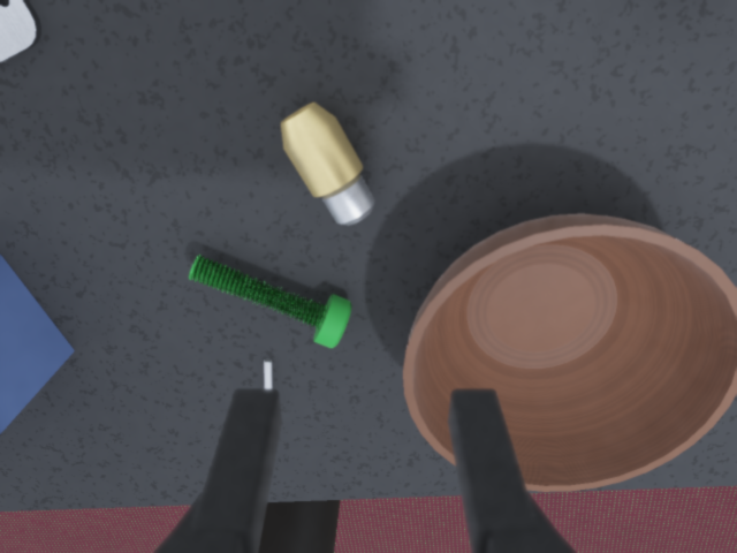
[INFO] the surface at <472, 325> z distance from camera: 0.20 metres.
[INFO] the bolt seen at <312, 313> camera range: 0.19 metres.
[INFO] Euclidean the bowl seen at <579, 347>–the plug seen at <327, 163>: 0.12 metres.
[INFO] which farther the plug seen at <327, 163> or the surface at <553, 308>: The surface at <553, 308>.
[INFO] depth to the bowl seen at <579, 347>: 0.20 metres.
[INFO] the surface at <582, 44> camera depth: 0.16 metres.
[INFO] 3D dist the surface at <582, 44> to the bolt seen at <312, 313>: 0.12 metres.
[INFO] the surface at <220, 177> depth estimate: 0.18 metres.
